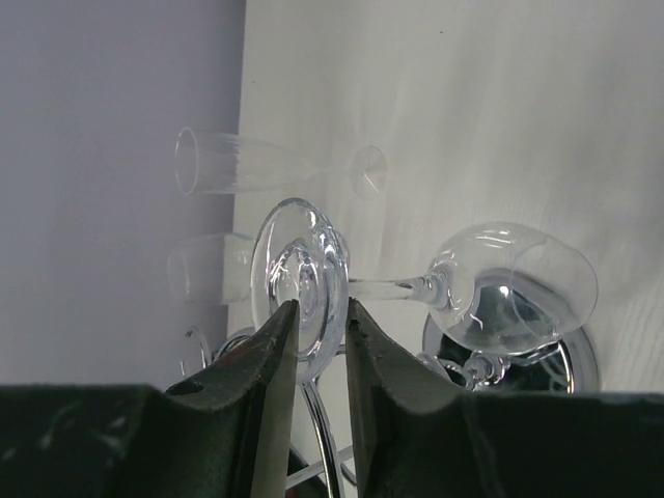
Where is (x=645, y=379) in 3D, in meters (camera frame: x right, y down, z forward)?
(0.205, 0.083, 0.262)

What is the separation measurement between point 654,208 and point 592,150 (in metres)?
0.054

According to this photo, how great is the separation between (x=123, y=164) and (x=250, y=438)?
714mm

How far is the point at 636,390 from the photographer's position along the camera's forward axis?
267mm

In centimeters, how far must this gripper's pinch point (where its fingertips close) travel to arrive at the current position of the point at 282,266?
2.5

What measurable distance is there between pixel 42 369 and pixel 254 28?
2.195 feet

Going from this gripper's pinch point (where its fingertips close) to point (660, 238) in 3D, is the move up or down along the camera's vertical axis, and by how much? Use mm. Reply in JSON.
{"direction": "up", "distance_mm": 29}

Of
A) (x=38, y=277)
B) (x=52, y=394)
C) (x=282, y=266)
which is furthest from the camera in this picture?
(x=38, y=277)

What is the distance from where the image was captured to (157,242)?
738mm

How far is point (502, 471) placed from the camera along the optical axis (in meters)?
0.032

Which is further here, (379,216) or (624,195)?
(379,216)

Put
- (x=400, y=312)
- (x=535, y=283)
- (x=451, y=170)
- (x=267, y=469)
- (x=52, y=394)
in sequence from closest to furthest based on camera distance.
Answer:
(x=52, y=394)
(x=267, y=469)
(x=535, y=283)
(x=451, y=170)
(x=400, y=312)

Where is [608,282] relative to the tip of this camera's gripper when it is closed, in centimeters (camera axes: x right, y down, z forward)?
(19.3, 0.1, 12.6)

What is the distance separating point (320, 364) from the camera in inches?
5.80

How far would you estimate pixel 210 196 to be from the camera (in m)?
0.771

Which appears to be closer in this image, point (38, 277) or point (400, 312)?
point (400, 312)

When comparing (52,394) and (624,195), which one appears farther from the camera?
(624,195)

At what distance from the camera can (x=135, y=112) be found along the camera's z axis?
2.154 ft

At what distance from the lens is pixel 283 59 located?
22.70 inches

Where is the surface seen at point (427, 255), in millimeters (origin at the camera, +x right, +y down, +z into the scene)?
(94, 3, 397)

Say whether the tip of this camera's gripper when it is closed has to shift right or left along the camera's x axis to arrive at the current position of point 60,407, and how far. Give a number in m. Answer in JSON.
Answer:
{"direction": "left", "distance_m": 0.018}

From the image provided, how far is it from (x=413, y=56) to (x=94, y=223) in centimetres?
56.5

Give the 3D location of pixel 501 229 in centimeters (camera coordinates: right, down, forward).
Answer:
(13.9, -1.9, 33.3)

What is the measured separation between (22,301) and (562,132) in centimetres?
76.4

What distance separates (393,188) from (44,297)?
1.964ft

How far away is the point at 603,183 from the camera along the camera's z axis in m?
0.274

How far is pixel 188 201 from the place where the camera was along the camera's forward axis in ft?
2.461
